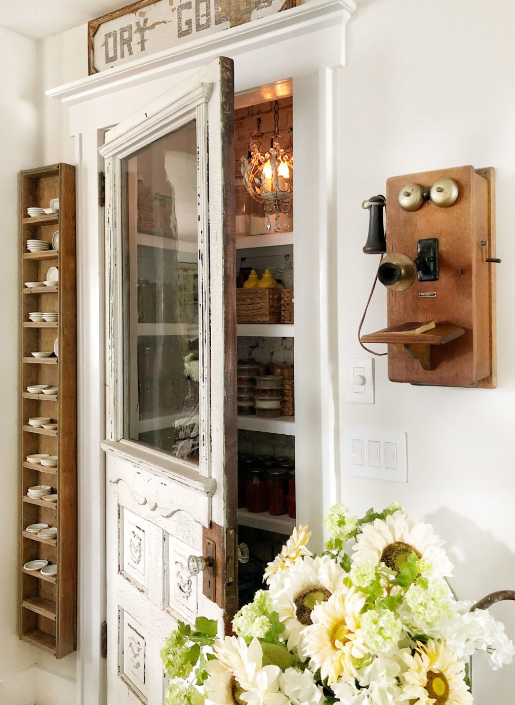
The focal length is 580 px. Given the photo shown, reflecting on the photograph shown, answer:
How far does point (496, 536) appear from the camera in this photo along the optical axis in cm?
132

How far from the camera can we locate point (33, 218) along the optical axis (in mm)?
2170

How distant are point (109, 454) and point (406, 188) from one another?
4.31 ft

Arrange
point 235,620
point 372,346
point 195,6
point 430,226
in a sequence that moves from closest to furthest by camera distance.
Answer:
point 235,620 → point 430,226 → point 372,346 → point 195,6

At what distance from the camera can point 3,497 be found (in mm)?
2217

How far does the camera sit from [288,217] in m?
2.12

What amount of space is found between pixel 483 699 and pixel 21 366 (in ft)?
6.15

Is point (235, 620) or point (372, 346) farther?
point (372, 346)

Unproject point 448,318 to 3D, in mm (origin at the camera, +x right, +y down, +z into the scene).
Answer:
(409, -73, 1233)

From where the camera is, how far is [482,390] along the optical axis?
1.33 meters

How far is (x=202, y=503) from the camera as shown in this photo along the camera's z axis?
146 cm

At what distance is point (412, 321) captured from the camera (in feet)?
4.20

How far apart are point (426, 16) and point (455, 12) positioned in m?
0.07

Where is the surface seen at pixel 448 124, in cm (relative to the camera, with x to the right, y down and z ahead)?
(45, -54, 136)

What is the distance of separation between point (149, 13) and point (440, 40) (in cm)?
104

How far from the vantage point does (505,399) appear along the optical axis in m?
1.30

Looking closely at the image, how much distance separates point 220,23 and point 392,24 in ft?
1.84

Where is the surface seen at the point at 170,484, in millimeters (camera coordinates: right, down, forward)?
(-242, 368, 1610)

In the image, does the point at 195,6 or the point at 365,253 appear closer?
the point at 365,253

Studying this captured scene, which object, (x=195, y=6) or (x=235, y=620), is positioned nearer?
(x=235, y=620)

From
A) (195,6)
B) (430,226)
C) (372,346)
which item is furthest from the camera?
(195,6)

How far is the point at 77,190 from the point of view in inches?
83.2

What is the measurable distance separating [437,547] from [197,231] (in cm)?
95
